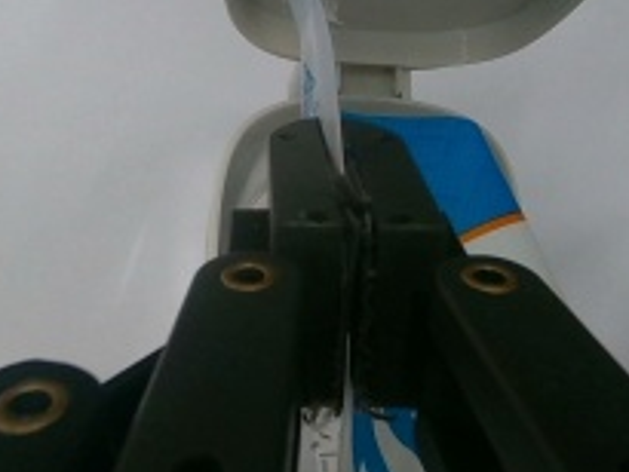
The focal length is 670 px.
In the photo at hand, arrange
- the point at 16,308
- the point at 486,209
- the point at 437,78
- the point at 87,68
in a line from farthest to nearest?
1. the point at 437,78
2. the point at 87,68
3. the point at 16,308
4. the point at 486,209

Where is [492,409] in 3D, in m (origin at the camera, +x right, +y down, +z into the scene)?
(0.017, 0.017, 0.066)

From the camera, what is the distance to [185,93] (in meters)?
0.265

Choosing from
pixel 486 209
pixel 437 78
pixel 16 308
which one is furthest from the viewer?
pixel 437 78

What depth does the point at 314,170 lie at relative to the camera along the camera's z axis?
0.104m

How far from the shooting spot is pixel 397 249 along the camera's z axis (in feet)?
0.289

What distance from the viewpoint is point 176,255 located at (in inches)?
9.91

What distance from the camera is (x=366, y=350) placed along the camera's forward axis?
9.1 cm

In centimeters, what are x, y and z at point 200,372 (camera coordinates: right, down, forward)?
(-1.1, 1.3, 6.5)

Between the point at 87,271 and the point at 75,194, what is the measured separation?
0.030m

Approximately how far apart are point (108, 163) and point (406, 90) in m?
0.137

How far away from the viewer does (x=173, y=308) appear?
24.8cm

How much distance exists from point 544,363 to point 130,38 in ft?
0.791

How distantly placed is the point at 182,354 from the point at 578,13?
29.1cm

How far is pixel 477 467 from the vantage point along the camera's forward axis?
0.238 ft

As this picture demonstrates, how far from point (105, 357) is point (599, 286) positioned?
195 mm

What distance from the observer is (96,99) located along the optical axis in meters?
0.259

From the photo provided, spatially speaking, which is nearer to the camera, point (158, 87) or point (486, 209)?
point (486, 209)

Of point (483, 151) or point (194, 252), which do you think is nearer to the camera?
point (483, 151)

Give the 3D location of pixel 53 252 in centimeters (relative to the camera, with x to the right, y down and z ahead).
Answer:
(-9.7, 0.6, 24.4)

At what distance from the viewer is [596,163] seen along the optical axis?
0.939ft

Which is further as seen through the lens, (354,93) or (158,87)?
(158,87)

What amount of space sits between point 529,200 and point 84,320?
0.182m
